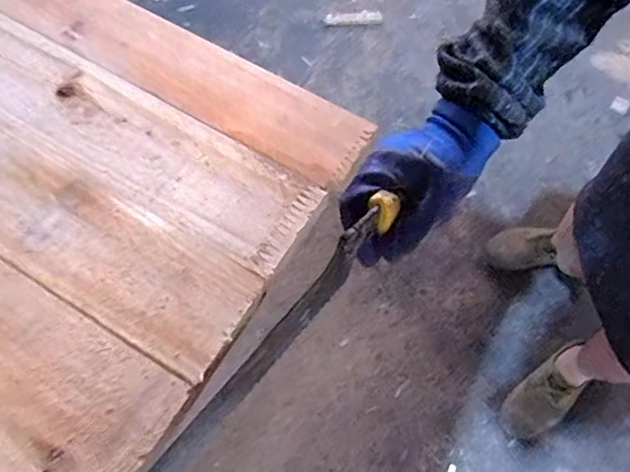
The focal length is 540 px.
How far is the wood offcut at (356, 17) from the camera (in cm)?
145.2
